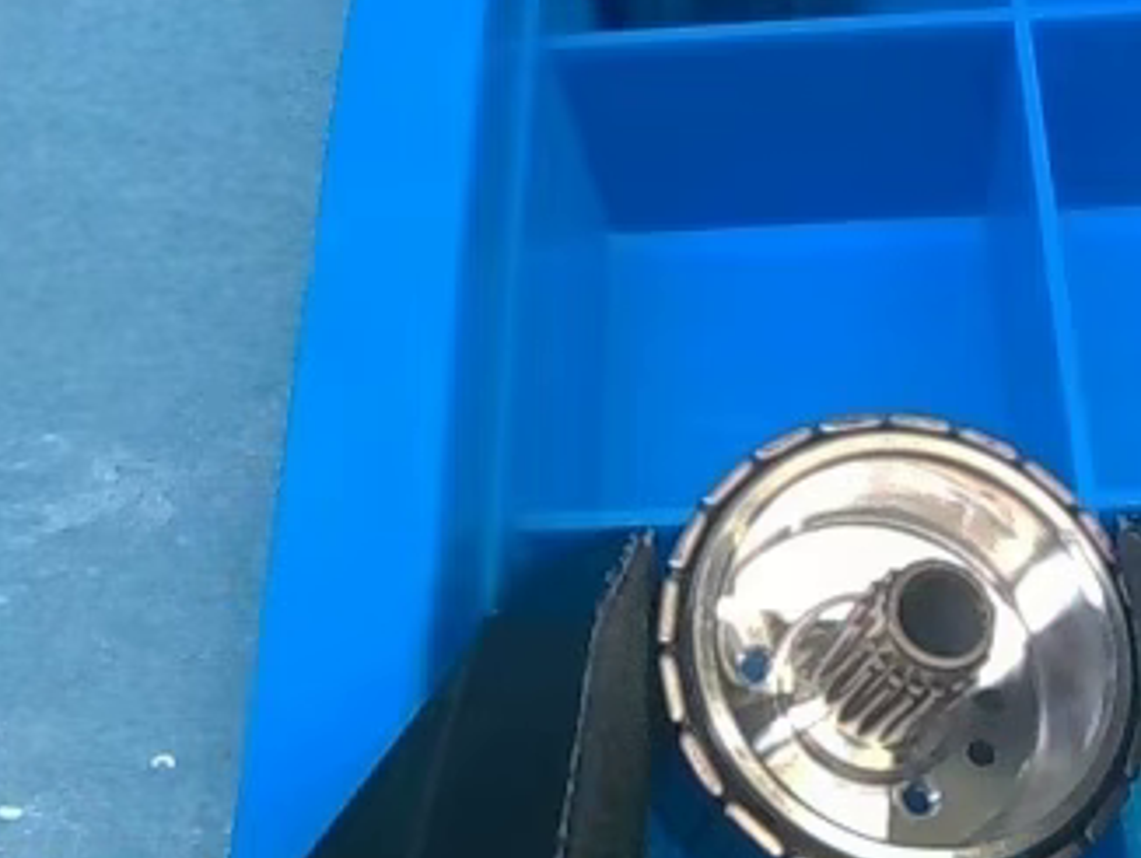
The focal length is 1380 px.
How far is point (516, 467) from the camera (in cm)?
11.7
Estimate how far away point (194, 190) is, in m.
0.19
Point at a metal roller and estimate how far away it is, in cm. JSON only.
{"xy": [894, 632], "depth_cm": 10.2}
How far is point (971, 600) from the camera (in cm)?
10.4
